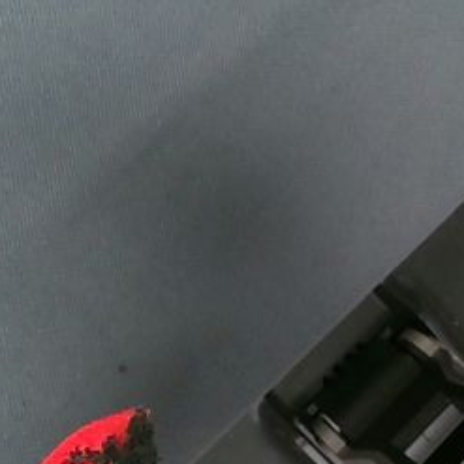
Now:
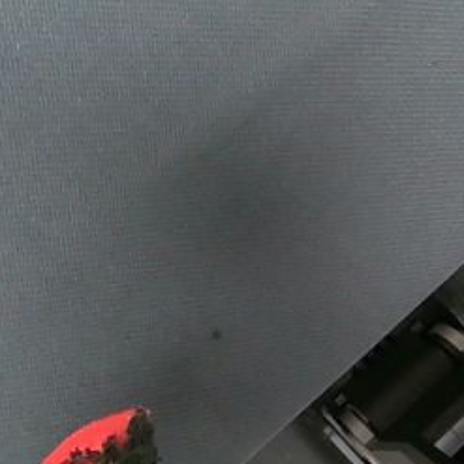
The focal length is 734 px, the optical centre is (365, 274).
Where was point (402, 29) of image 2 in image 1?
[299, 56]
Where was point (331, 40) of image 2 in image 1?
[225, 70]
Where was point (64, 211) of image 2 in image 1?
out of view
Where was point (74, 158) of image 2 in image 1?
out of view
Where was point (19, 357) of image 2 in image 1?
out of view
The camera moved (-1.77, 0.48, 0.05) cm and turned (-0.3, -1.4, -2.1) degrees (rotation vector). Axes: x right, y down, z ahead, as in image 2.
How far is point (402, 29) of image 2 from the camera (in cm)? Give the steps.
In image 1: (299, 56)
Lens distortion: small
Without the rotation = (299, 56) rotated by (0.3, 1.4, 2.1) degrees = (325, 50)
Shift in x = 325 - 402 = -77 px
Pixels from centre = 325 - 365 = -40 px
Depth = (focal length * move right - pixels from centre * move ahead) / shift = (734 * (-1.77) - (-40) * 0.05) / (-77) = (-1299.18 - (-2)) / (-77) = -1297.18 / (-77) = 16.8 cm
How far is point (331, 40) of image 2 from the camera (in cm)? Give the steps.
In image 1: (225, 70)
Lens distortion: small
Without the rotation = (225, 70) rotated by (0.3, 1.4, 2.1) degrees = (251, 62)
Shift in x = 251 - 331 = -80 px
Pixels from centre = 251 - 365 = -114 px
Depth = (focal length * move right - pixels from centre * move ahead) / shift = (734 * (-1.77) - (-114) * 0.05) / (-80) = (-1299.18 - (-5.7)) / (-80) = -1293.48 / (-80) = 16.2 cm
